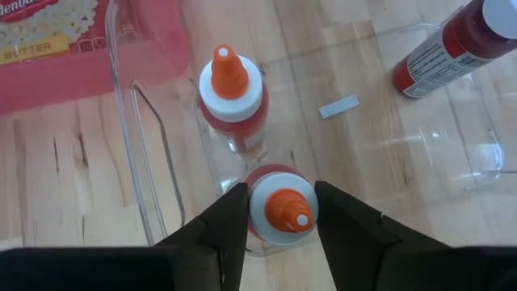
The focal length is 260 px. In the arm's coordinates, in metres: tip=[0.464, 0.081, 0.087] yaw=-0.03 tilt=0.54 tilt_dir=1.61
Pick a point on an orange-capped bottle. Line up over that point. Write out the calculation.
Orange-capped bottle: pixel (279, 212)
Spot straight below the gripper: (284, 193)
Gap right in the image ≈ -0.003 m
Gap up in the image ≈ -0.007 m
Image right, in the arm's axes = (cos(yaw), sin(yaw)) = (cos(-0.03), sin(-0.03)) = (1.000, -0.030)
Image up, in the arm's axes = (-sin(yaw), cos(yaw)) = (0.030, 1.000)
Move = gap right × image right + gap up × image up = -0.003 × (1.000, -0.030) + (-0.007) × (0.030, 1.000) = (-0.003, -0.007) m
Target = tip + move = (0.464, 0.081) + (-0.003, -0.007) = (0.461, 0.074) m
Length of the move = √((-0.003)² + (-0.007)²) = 0.008 m
Lined up to begin with (within 0.02 m)? 0.008 < 0.02, so yes
